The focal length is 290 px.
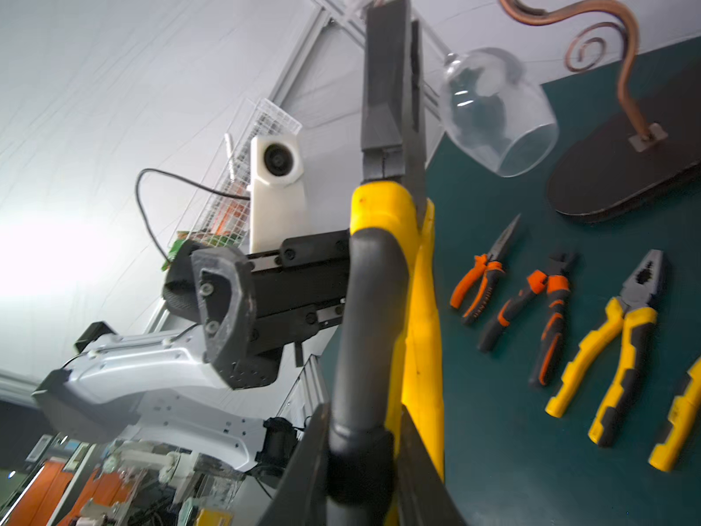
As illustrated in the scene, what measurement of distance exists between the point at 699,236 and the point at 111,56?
3.067 feet

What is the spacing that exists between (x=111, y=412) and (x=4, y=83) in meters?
0.629

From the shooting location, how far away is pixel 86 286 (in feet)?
2.165

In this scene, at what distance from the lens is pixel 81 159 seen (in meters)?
0.610

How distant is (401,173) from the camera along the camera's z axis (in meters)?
0.075

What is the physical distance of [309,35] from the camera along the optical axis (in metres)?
0.670

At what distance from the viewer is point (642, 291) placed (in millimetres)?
267

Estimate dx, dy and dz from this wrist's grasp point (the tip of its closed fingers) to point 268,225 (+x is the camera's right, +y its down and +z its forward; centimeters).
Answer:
(-5.7, -7.3, 10.6)

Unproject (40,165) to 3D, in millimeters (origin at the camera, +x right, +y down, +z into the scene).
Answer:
(-625, -183, 594)

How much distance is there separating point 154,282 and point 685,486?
2.808 ft

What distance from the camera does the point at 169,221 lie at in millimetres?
672

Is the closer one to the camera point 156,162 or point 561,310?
point 561,310

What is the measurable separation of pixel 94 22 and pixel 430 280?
2.728ft

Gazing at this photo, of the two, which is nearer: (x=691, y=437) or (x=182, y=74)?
(x=691, y=437)

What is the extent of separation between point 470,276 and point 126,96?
75.0 cm

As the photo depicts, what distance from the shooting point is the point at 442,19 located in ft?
1.763

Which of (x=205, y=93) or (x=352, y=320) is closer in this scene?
(x=352, y=320)

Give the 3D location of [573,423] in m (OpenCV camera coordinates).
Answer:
(0.208, 0.139, 0.276)

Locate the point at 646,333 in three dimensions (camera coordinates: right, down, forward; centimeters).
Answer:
(26.0, 5.8, 25.8)

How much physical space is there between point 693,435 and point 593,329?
98mm

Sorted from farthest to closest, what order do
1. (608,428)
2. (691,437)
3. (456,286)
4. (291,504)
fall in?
(456,286), (608,428), (691,437), (291,504)

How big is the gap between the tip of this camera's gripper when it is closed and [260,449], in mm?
484

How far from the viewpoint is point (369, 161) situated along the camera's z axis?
78 mm

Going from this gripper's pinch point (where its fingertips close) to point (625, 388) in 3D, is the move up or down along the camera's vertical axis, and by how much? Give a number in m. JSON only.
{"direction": "down", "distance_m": 0.051}

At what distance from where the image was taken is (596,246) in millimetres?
330

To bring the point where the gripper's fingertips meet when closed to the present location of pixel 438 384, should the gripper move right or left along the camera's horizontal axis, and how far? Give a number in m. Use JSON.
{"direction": "right", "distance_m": 0.029}

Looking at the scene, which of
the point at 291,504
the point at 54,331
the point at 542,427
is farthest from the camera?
the point at 54,331
